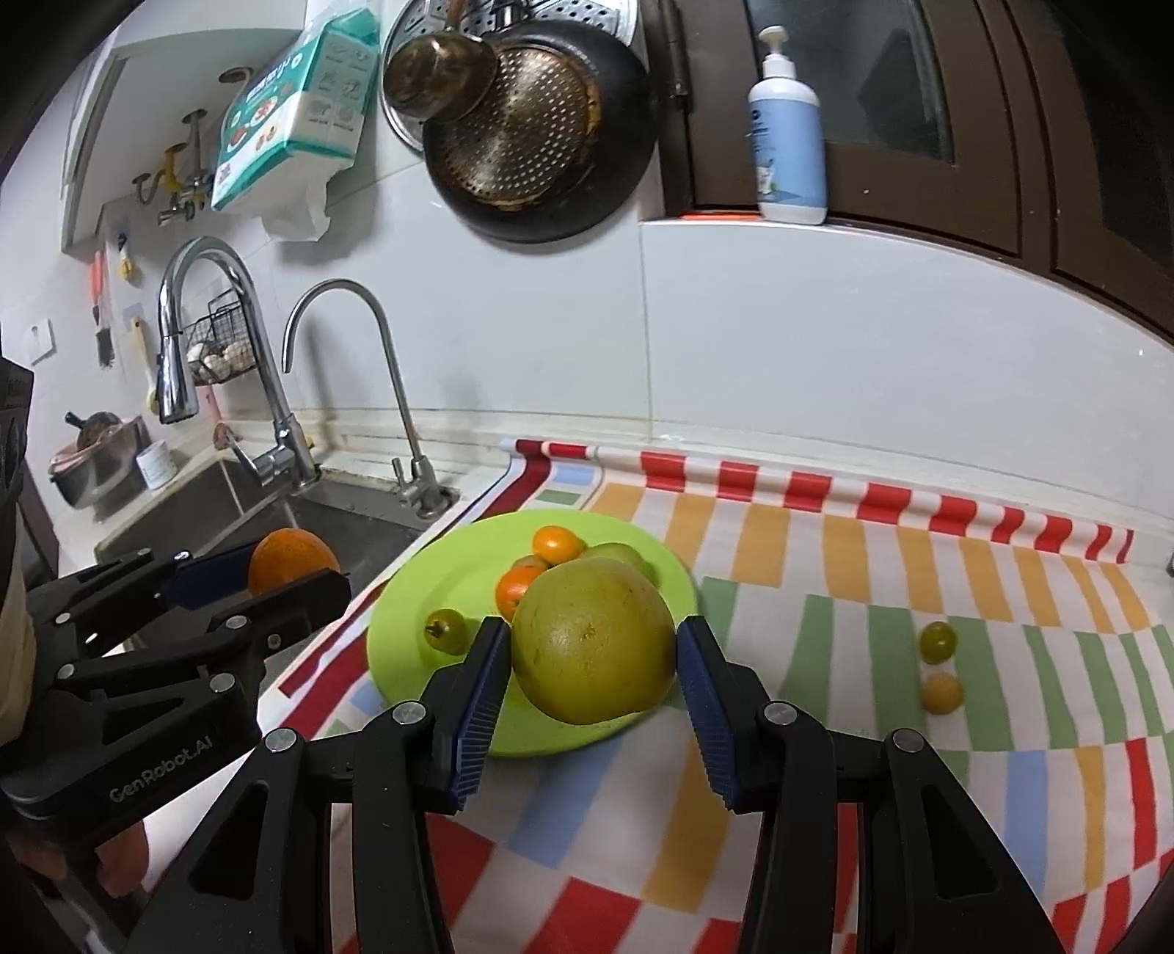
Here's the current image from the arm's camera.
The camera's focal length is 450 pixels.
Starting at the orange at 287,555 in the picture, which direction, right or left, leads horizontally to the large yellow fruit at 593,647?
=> Right
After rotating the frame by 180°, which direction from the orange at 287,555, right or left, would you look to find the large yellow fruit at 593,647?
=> Left
